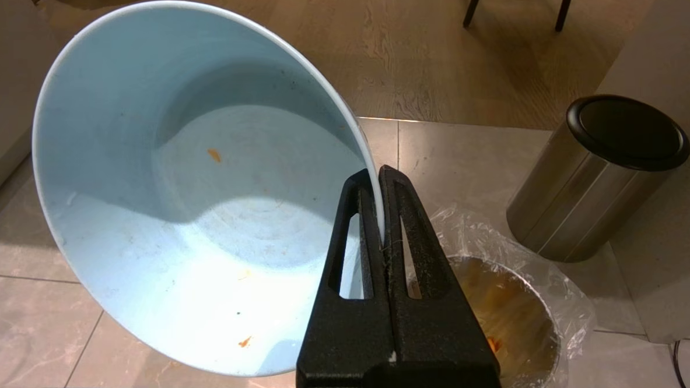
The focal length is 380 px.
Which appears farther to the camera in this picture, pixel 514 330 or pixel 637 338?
pixel 637 338

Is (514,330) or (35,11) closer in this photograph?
(514,330)

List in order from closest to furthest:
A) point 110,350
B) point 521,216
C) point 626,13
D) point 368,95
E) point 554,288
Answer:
point 554,288, point 110,350, point 521,216, point 368,95, point 626,13

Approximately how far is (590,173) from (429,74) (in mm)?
798

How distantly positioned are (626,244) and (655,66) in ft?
1.266

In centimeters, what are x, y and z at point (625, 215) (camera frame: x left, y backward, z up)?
(-55.5, -73.6, -4.2)

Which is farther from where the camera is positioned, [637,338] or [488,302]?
[637,338]

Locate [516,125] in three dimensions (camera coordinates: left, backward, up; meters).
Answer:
(-0.538, -1.180, 0.215)

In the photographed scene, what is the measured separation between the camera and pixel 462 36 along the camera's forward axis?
1.544 metres

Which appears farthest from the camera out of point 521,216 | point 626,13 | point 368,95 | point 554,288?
point 626,13

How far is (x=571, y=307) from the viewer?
489 millimetres

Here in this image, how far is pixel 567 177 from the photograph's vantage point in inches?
28.41

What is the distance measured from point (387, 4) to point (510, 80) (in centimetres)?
72.1

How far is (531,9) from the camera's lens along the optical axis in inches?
67.62

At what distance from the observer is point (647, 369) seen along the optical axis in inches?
27.94

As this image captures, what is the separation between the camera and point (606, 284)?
2.700 ft

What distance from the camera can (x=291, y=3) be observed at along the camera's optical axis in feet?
5.638

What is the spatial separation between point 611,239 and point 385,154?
59.2 cm

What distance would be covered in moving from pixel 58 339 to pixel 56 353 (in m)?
0.028

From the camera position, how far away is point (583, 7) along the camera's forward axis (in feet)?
5.687

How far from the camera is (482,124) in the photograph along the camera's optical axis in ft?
3.871

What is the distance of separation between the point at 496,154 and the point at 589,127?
405mm

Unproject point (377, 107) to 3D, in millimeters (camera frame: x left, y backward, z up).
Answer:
(-103, -1222, 280)
